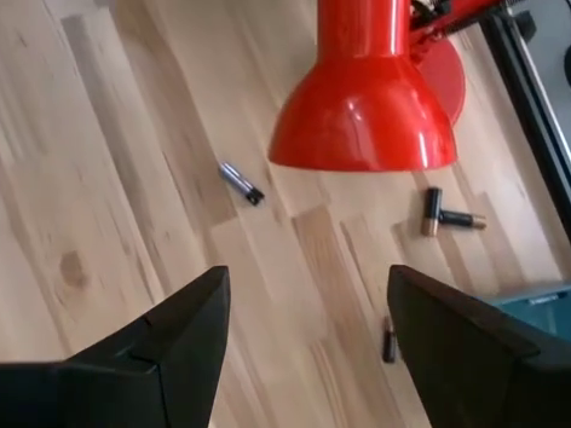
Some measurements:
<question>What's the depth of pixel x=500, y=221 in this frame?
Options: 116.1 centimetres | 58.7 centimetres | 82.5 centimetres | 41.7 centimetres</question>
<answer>41.7 centimetres</answer>
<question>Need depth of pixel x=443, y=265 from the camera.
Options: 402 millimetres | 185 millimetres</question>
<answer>402 millimetres</answer>
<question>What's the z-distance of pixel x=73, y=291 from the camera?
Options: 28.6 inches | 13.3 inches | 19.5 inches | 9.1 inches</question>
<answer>13.3 inches</answer>
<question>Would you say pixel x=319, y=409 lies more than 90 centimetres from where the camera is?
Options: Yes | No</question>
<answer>No</answer>
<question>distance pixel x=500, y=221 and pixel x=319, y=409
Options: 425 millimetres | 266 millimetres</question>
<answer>266 millimetres</answer>
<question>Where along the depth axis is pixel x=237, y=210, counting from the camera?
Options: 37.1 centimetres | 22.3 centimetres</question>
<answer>37.1 centimetres</answer>
